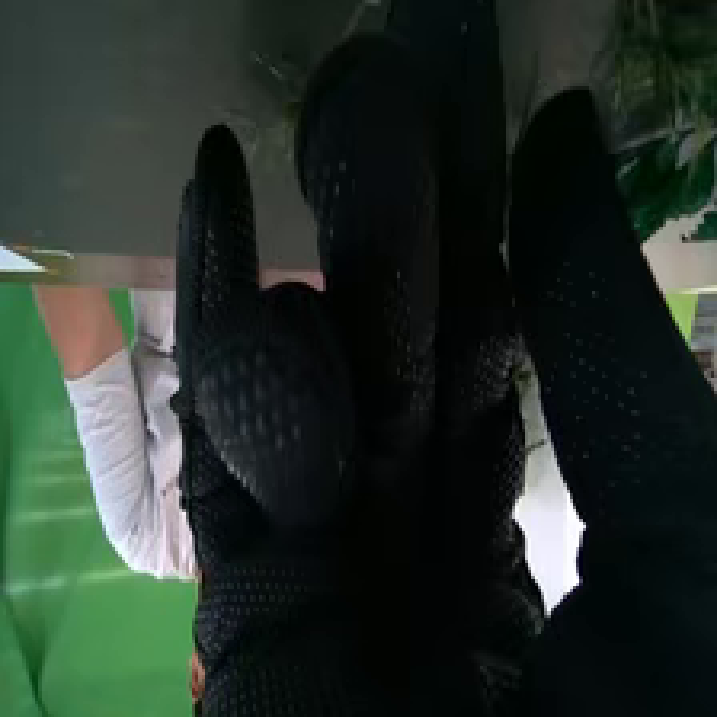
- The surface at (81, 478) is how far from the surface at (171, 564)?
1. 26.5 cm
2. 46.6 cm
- 2.
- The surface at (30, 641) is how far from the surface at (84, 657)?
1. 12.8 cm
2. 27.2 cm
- 1.
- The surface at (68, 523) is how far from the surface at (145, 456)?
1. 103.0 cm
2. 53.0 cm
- 2.
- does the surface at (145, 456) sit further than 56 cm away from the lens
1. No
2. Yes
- 2.
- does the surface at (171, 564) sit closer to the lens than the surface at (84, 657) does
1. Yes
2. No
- 1.
